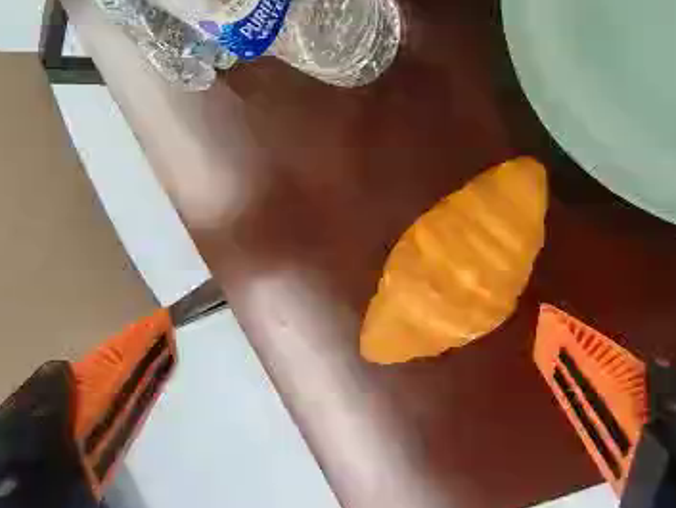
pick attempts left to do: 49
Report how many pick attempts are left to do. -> There are 49 pick attempts left to do.
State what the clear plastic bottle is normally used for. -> It is normally used for holding drinking water.
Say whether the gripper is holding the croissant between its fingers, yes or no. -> No, it isn't.
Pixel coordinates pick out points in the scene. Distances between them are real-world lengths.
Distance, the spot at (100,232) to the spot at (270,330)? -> about 36.9 cm
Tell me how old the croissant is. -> I can't tell how old the croissant is from the photo.
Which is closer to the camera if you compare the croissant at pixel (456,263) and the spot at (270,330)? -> the croissant at pixel (456,263)
